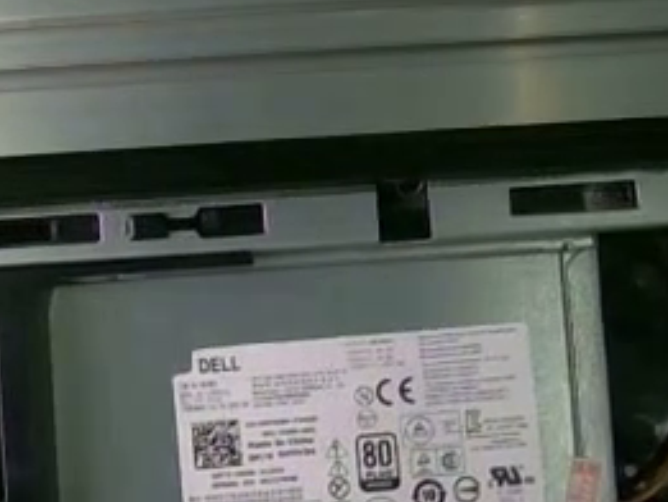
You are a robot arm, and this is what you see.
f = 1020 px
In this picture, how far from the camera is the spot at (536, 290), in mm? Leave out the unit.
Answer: 229
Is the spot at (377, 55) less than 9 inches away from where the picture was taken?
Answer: No
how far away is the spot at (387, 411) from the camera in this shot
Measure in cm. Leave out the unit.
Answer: 22.0
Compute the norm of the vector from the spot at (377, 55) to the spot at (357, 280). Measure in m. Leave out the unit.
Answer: 0.195
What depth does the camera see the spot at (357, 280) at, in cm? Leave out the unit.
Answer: 22.2
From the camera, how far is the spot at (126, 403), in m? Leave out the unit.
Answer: 0.209
